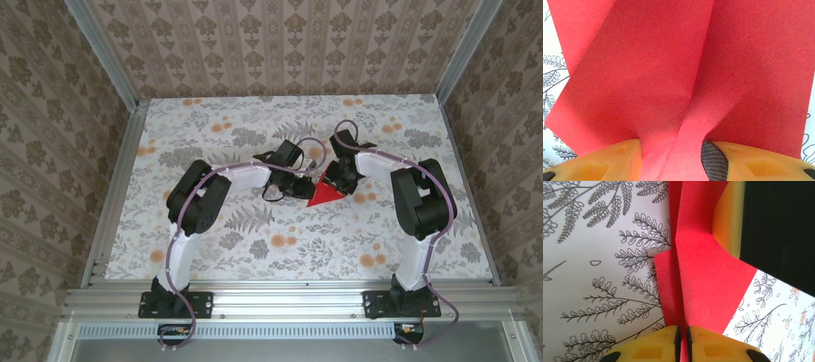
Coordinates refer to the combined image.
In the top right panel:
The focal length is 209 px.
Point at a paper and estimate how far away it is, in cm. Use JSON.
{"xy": [679, 31], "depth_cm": 7.3}
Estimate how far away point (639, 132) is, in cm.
9.1
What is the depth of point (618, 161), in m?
0.069
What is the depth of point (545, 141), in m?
0.116
